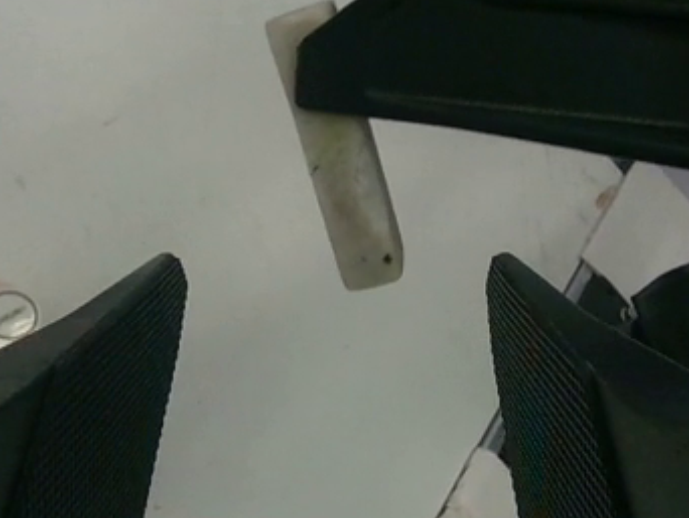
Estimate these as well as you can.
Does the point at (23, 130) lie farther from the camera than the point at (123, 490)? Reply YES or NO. YES
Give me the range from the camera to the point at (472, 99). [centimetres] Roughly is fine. 13 cm
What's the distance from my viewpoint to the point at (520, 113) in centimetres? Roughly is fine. 13 cm
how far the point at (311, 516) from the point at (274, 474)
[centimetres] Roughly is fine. 3 cm
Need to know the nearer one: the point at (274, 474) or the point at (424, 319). the point at (274, 474)
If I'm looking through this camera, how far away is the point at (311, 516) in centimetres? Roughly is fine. 39 cm
